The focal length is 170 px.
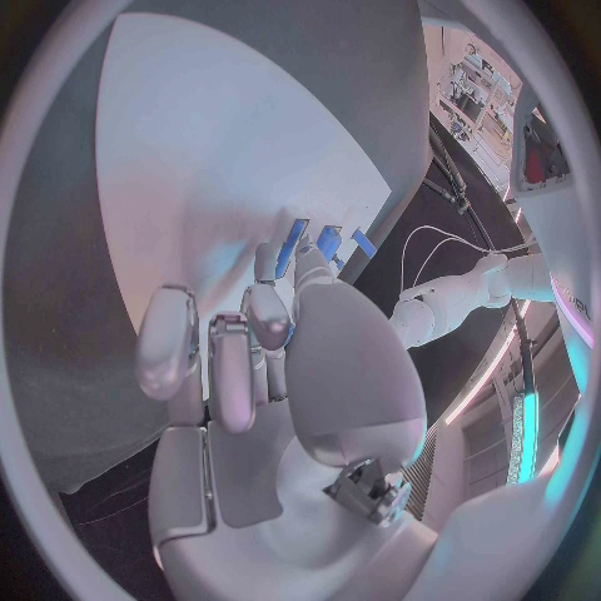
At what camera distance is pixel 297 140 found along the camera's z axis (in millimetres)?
86

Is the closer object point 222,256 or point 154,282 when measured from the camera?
point 154,282

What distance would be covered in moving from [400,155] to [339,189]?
6.43 inches

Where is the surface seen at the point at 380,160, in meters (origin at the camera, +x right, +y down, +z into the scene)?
(0.108, -0.141, 0.170)

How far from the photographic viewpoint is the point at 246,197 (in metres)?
0.090

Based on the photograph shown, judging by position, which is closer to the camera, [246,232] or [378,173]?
[246,232]

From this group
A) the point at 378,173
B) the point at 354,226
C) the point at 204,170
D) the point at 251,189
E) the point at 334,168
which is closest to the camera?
the point at 204,170

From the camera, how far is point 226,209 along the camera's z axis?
86mm

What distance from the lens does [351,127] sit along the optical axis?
0.343ft

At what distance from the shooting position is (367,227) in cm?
30.8

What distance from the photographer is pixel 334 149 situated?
0.111m

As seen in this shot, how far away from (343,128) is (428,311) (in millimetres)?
325

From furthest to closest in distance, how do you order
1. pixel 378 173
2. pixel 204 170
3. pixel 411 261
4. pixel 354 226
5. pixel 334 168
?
pixel 411 261
pixel 354 226
pixel 378 173
pixel 334 168
pixel 204 170

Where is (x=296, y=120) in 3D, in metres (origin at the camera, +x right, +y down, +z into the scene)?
(0.001, -0.081, 0.075)

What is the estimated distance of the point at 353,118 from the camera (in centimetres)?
9.9

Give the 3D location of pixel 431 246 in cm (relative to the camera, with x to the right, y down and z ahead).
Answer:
(57.5, -18.1, 55.9)

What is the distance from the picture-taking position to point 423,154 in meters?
0.290

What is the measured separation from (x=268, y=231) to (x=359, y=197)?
143 millimetres

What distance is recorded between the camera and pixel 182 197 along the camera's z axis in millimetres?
63

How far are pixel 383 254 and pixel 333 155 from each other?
0.682 m

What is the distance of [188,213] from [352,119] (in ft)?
0.427

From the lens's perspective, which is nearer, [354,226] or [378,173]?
[378,173]

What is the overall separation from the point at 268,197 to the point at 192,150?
5.6 centimetres
